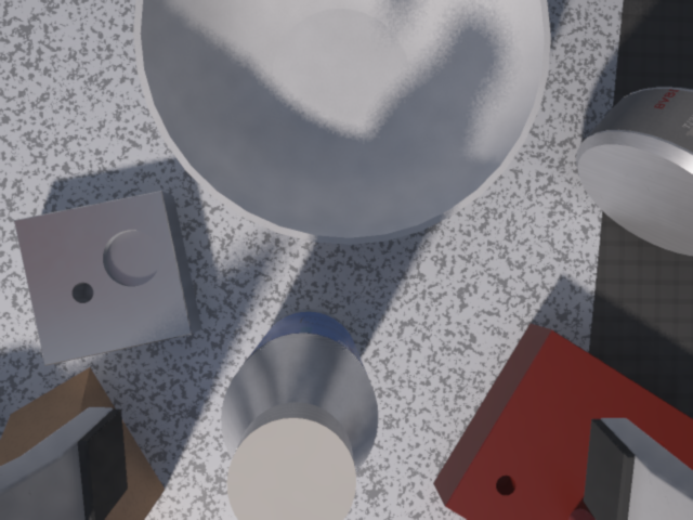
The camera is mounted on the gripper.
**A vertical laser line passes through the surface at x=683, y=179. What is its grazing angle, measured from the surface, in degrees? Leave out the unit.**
0

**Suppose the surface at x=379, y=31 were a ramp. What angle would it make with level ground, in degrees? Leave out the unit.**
0

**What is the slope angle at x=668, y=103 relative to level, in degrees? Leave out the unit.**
51

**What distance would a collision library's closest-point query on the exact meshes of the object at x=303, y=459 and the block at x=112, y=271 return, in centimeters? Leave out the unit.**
3.4

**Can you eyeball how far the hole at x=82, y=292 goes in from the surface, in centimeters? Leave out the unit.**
1.1

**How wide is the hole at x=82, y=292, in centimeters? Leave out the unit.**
1.0

